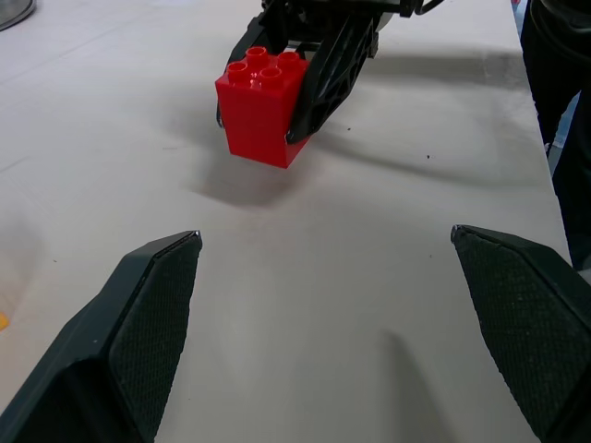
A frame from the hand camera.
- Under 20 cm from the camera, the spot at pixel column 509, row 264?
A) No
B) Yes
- B
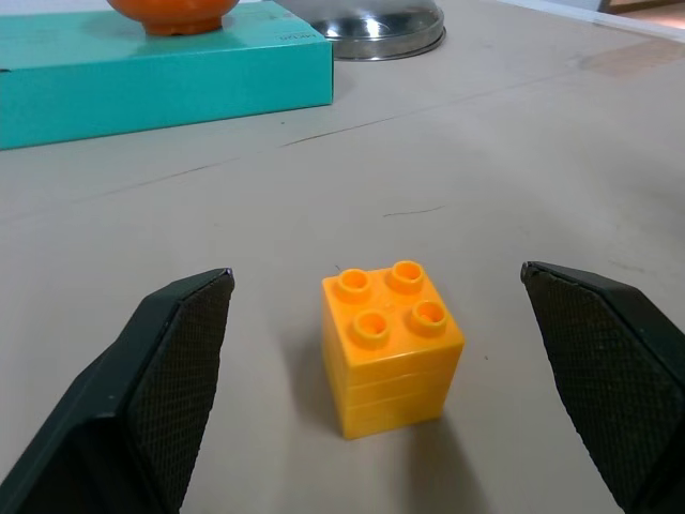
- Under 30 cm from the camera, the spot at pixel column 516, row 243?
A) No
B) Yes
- B
